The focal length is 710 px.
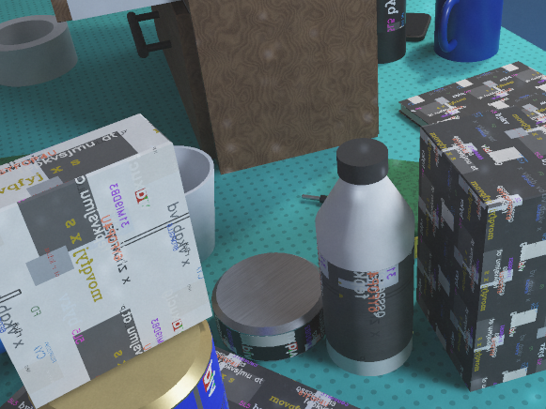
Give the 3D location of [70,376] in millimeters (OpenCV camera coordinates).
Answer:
(-75, 64, 265)

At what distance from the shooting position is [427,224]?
468 millimetres

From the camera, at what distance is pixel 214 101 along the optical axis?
65.0 cm

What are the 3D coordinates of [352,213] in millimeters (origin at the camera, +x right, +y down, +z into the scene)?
(47, 5, 411)

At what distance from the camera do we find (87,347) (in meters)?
0.263

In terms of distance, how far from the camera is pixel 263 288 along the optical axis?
51.1 centimetres

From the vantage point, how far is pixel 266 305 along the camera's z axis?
497 millimetres

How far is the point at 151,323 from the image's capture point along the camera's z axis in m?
0.275

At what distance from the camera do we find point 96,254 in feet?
0.807

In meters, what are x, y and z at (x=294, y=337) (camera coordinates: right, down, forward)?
(0.015, 0.091, 0.485)

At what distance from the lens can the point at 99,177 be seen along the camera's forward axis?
9.15 inches

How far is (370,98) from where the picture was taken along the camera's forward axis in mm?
692
